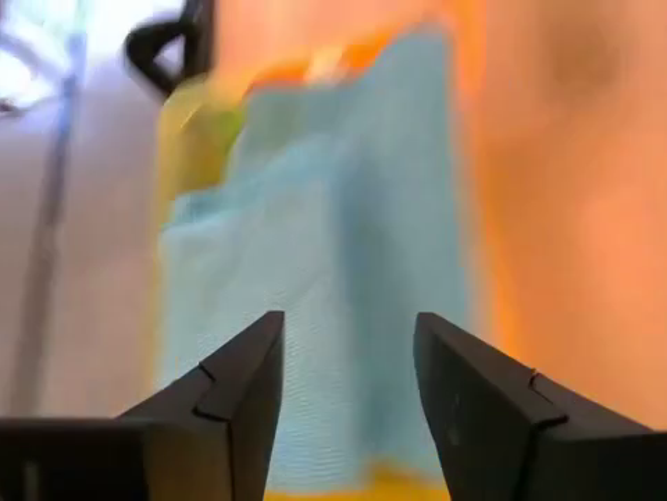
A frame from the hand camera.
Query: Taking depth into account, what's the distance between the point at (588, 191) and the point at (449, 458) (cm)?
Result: 21 centimetres
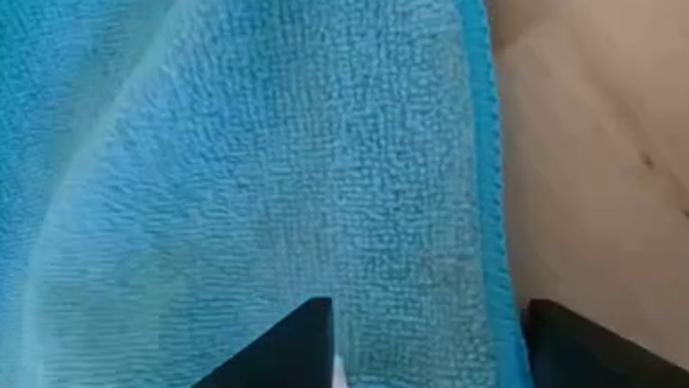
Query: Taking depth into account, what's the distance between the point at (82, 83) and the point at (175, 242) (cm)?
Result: 5 centimetres
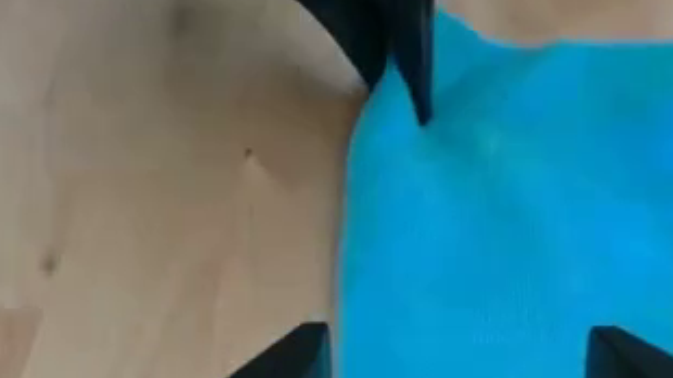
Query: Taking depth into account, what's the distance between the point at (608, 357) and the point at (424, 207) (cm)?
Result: 16 centimetres
